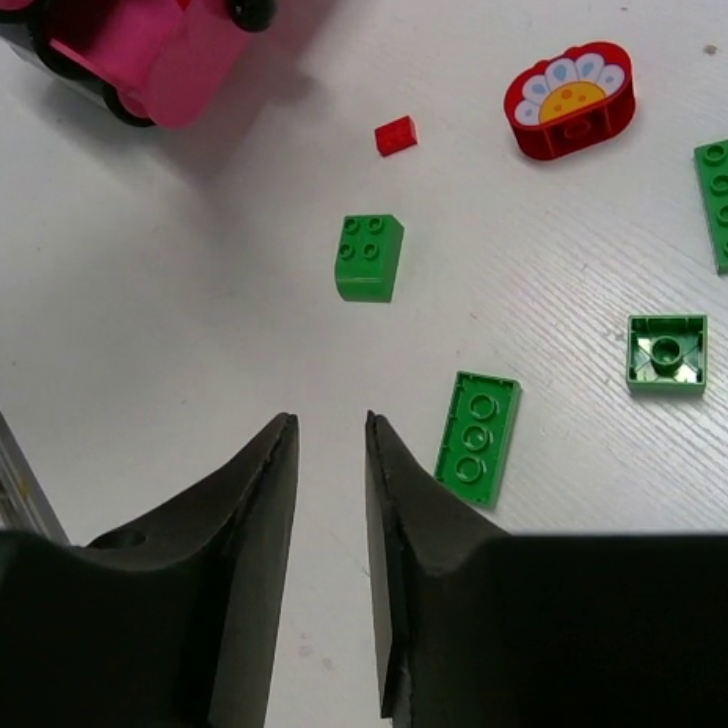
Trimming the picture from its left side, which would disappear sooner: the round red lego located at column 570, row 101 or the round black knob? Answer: The round black knob.
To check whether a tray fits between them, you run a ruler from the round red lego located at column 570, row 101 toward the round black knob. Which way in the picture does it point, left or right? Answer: Left.
